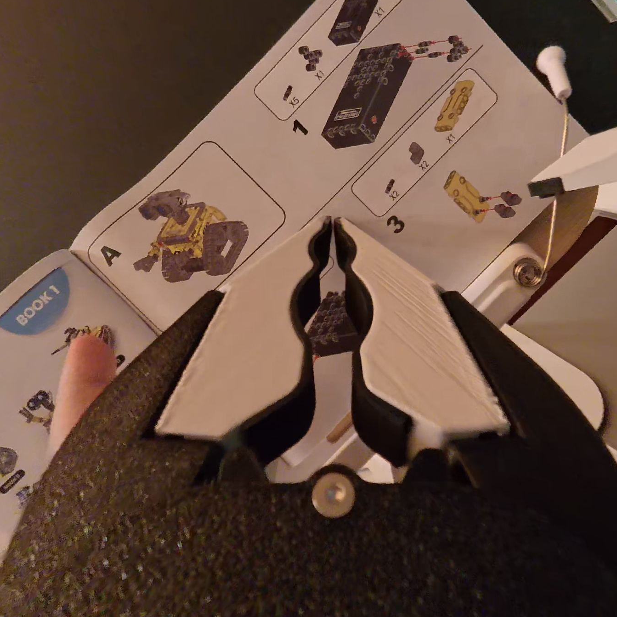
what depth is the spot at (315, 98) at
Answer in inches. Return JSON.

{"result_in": 5.5}

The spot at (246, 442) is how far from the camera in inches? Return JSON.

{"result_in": 2.7}

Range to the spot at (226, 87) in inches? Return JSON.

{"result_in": 5.6}

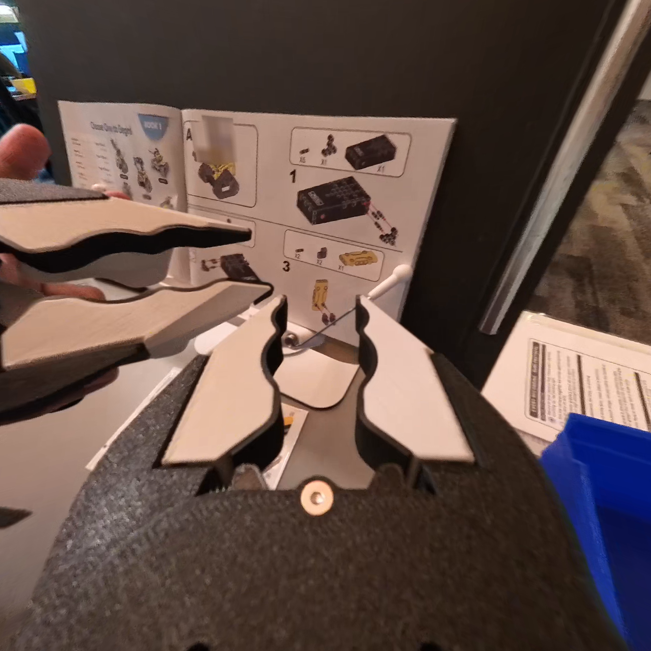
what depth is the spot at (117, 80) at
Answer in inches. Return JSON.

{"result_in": 8.0}

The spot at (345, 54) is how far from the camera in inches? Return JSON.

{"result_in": 5.4}

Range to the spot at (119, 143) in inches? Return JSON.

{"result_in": 8.8}

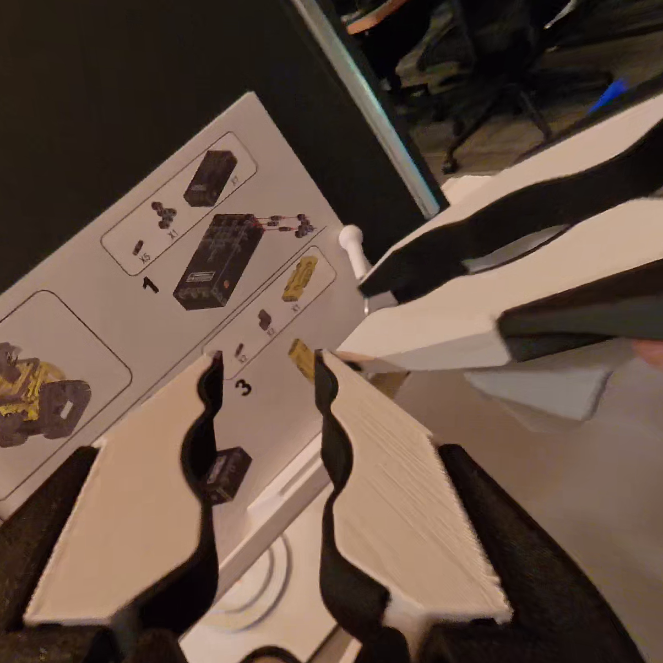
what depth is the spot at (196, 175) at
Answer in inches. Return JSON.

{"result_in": 7.4}

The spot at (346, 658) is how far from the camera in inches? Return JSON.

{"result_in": 9.7}

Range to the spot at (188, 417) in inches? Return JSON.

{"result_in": 3.8}

